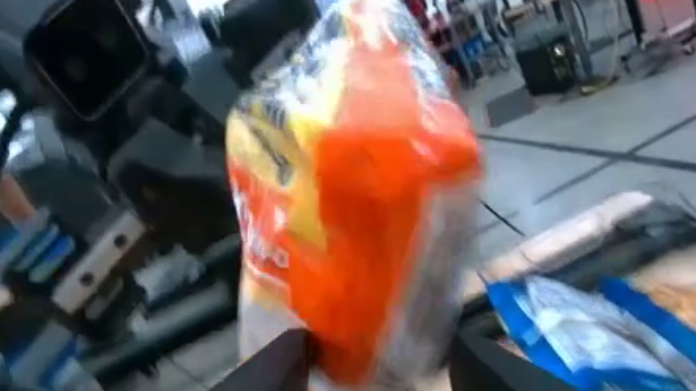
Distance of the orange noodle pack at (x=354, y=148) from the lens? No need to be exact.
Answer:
4 inches
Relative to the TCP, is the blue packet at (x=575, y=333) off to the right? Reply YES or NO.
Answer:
YES
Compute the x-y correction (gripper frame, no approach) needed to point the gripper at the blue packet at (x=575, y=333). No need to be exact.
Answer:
5 inches to the right / 3 inches down
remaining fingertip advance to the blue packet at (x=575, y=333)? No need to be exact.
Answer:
6 inches
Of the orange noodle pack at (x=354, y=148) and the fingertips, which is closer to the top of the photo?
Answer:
the orange noodle pack at (x=354, y=148)
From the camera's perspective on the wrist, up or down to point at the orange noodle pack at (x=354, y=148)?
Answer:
up
